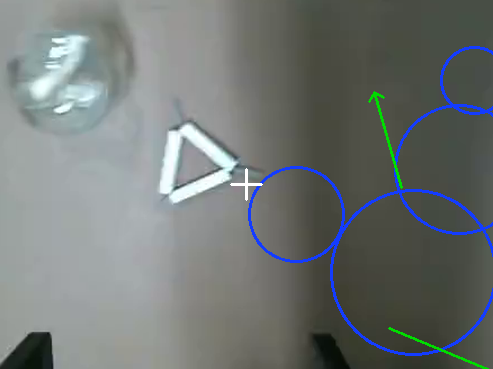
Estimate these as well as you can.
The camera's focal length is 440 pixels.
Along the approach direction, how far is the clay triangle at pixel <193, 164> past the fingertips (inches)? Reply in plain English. 9.0 in in the pointing direction.
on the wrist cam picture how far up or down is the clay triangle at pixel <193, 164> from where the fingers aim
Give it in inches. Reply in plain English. 2.0 in up in the wrist view.
